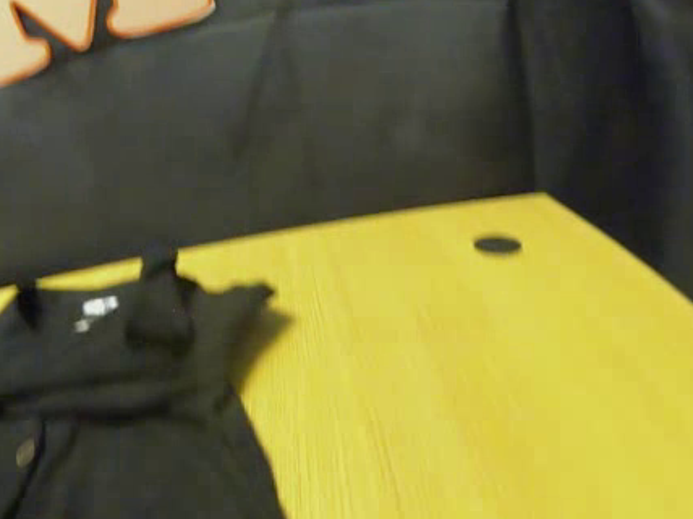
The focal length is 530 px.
the yellow wooden tabletop seen at (554, 395) camera range:
324 millimeters
Euclidean the surface at (13, 115)–the yellow wooden tabletop seen at (554, 395):
742 millimeters
the surface at (225, 207) to the surface at (80, 453) straight line:
472 millimeters
camera depth of the surface at (75, 37):
607 millimeters
the surface at (285, 516) vs the surface at (13, 115) nearer:
the surface at (285, 516)
nearest pick (the surface at (80, 453), the surface at (514, 105)):
the surface at (80, 453)
Euclidean the surface at (285, 516)–the surface at (295, 408):
98 millimeters
closer: the surface at (225, 207) or the surface at (295, 408):
the surface at (295, 408)
